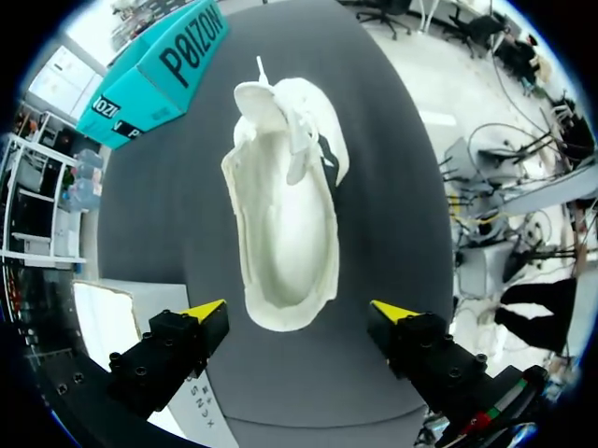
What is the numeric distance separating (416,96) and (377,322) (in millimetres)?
1622

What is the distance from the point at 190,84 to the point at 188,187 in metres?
0.233

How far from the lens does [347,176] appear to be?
232 millimetres

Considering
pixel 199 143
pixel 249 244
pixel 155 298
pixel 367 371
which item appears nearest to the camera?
pixel 249 244

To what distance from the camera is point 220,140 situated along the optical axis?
0.859ft

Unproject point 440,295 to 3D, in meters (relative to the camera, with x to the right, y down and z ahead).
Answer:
(0.184, 0.086, 0.201)

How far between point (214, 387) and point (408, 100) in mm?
566

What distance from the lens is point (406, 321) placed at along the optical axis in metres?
0.076

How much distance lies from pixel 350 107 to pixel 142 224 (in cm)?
39.2

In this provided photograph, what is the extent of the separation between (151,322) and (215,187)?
221 mm

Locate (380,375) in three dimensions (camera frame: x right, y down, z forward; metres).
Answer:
(0.109, 0.199, 0.198)

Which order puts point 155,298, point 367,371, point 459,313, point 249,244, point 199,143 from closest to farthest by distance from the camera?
point 249,244
point 155,298
point 367,371
point 199,143
point 459,313

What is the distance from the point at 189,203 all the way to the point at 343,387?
1.124ft

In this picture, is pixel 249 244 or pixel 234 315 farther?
pixel 234 315

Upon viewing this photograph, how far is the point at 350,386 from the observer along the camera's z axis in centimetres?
20.0

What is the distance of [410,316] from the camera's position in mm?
80

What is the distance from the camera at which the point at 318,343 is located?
21.4cm

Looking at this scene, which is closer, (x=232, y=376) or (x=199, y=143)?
(x=232, y=376)

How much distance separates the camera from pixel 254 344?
222mm

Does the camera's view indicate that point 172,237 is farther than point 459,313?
No

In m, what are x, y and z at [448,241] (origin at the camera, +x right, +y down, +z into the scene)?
(0.197, 0.015, 0.208)

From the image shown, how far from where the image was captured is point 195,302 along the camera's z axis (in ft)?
0.779

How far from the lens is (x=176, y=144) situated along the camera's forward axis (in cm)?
27.5
